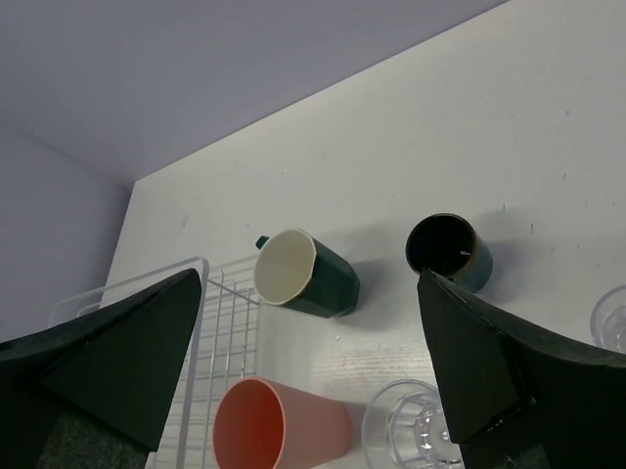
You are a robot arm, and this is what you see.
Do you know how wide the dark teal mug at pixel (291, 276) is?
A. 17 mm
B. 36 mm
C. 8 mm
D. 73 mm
D. 73 mm
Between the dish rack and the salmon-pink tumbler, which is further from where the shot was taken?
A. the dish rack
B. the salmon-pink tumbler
A. the dish rack
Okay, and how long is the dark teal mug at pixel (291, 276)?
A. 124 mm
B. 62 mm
A. 124 mm
